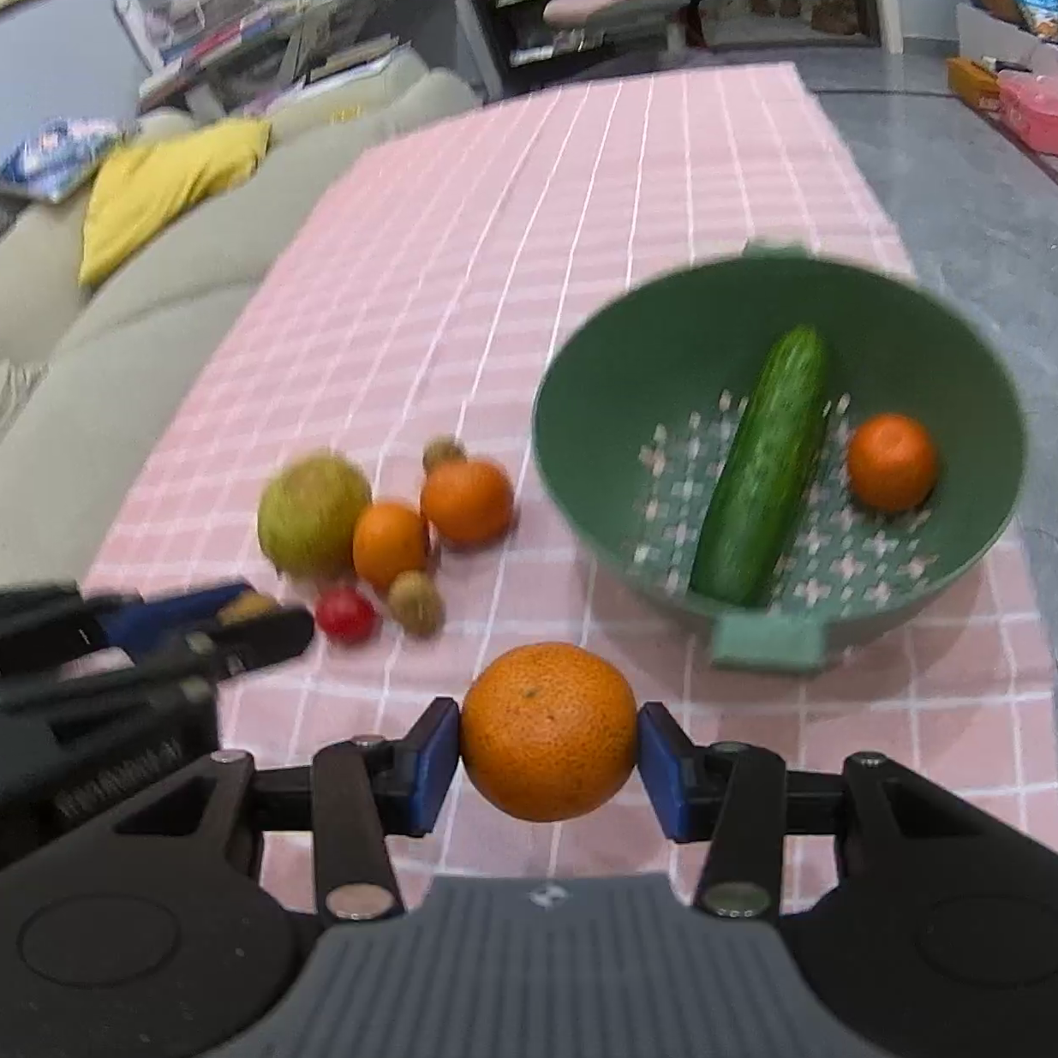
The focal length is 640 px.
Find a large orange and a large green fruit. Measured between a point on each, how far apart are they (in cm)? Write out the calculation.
Large orange: at (390, 546), depth ≈ 30.1 cm
Large green fruit: at (313, 503), depth ≈ 30.3 cm
Gap across the image ≈ 4.6 cm
Depth gap = 30.3 - 30.1 = 0.2 cm
Total distance = sqrt(gap across the image^2 + depth gap^2) = sqrt(4.6^2 + 0.2^2) = 4.6 cm
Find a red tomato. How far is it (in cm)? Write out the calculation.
Location: (347, 615)
Edges: (323, 594), (368, 639)
Size in pixels = sqrt((368 - 323)^2 + (639 - 594)^2) = 64 px
Real size ≈ 3.2 cm
Distance = focal length * real size / size in pixels = 640 * 3.2 / 64 = 32.0 cm
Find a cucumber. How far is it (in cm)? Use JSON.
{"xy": [771, 464], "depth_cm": 25.4}
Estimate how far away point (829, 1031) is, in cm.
3.7
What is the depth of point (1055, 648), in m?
0.561
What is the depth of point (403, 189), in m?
0.676
